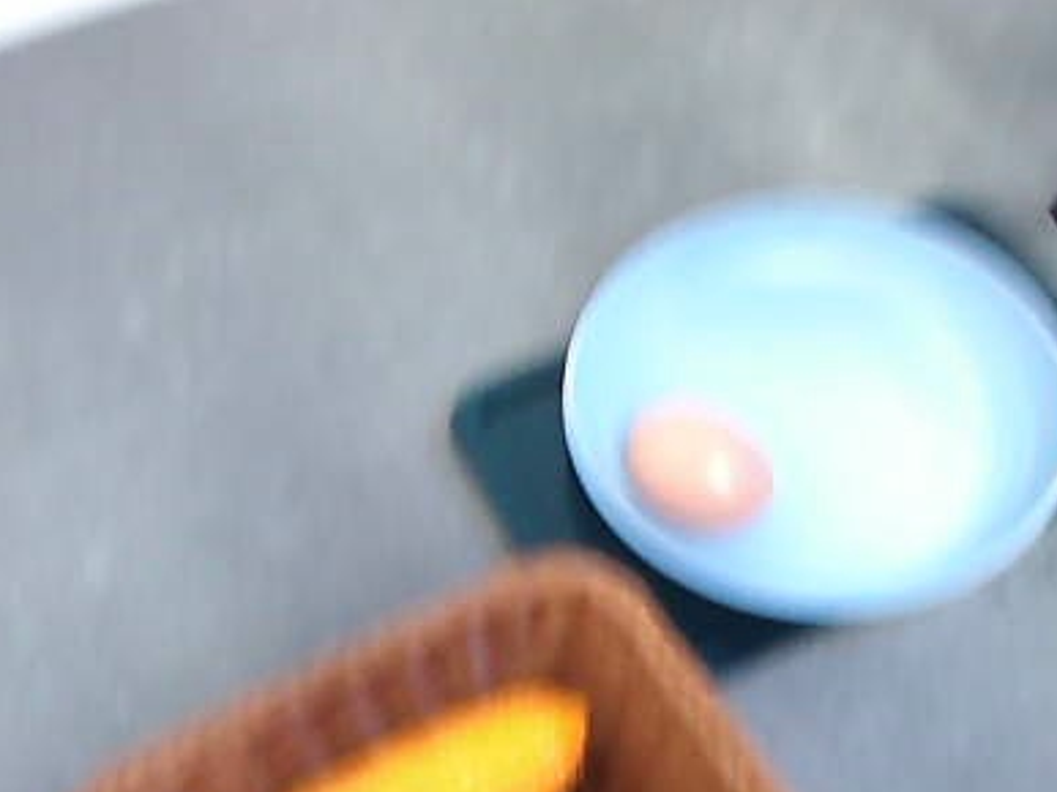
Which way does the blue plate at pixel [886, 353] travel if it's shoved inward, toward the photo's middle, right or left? left
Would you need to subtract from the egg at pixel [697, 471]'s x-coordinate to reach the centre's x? yes
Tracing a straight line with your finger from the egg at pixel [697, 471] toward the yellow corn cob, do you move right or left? left
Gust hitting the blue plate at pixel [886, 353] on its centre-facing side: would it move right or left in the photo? right
